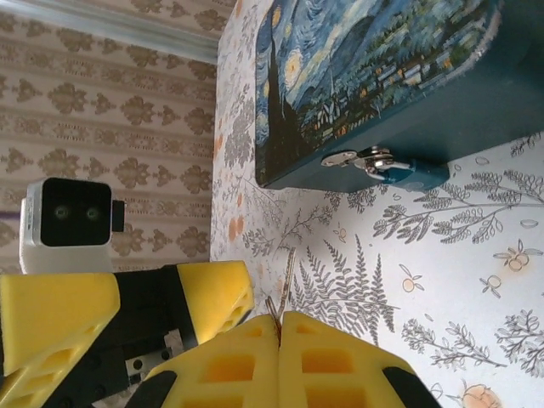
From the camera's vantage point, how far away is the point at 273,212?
0.39 metres

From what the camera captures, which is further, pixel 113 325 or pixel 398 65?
pixel 113 325

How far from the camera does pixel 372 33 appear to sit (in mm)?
129

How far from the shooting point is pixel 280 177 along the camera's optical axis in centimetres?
20.0

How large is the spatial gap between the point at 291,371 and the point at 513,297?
130 millimetres

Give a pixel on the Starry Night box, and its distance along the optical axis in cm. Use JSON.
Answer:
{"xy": [374, 76], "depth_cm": 12.6}

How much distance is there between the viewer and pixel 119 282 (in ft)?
0.67

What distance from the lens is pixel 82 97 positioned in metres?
0.69

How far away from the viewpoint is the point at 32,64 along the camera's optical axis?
65.9cm

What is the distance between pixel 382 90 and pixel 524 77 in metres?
0.04

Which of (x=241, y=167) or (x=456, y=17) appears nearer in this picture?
(x=456, y=17)

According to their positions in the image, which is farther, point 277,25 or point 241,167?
point 241,167

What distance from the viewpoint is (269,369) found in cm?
6.4

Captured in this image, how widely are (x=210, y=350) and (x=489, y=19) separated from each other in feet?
0.35

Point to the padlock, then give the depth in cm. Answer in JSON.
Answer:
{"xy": [416, 177], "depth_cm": 17.3}

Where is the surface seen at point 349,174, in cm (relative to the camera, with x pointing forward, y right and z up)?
(20.0, 4.5, 1.7)

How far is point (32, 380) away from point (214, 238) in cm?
51.7

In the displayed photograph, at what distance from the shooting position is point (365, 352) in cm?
6.9

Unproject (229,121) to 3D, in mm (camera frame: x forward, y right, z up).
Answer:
(598, -82, 147)
